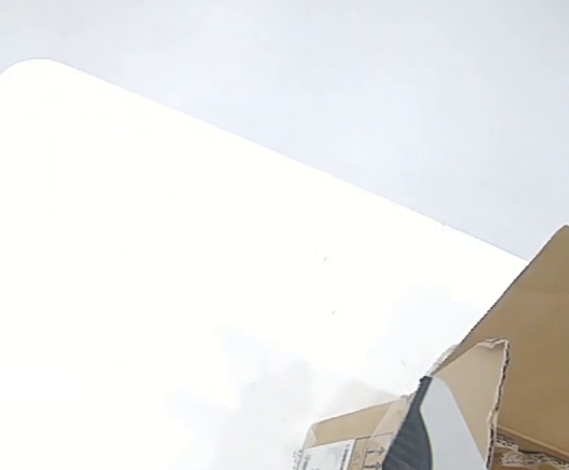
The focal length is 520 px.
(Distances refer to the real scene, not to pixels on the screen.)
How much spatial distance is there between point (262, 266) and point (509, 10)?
5.397ft

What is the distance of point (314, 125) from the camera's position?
1436mm

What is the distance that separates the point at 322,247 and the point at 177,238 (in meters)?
0.144

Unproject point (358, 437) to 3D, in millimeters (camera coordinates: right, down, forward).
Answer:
(56, 142, 370)

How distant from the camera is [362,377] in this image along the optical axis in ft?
1.627

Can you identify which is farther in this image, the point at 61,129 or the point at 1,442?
the point at 61,129

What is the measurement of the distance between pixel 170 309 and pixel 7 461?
0.194m

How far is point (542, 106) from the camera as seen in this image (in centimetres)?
172.4

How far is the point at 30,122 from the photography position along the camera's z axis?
49.7 centimetres

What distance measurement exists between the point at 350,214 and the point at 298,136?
2.843 ft

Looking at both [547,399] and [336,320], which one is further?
[336,320]

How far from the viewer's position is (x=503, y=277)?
596 millimetres

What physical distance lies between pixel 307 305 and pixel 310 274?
0.031 meters

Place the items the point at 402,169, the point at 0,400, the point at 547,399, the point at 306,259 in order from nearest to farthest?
the point at 547,399 → the point at 0,400 → the point at 306,259 → the point at 402,169

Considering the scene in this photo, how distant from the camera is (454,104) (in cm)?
161.6

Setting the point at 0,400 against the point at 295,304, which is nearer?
the point at 0,400

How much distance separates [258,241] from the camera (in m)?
0.522

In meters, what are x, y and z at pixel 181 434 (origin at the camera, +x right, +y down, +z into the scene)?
(-0.083, 0.167, 0.416)

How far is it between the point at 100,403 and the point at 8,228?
18.4cm

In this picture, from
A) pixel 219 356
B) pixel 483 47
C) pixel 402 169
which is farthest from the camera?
pixel 483 47

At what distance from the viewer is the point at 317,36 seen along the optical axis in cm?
156.4

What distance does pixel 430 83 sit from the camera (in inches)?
63.75

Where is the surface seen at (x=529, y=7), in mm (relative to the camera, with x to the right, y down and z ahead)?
(720, -669, 1894)
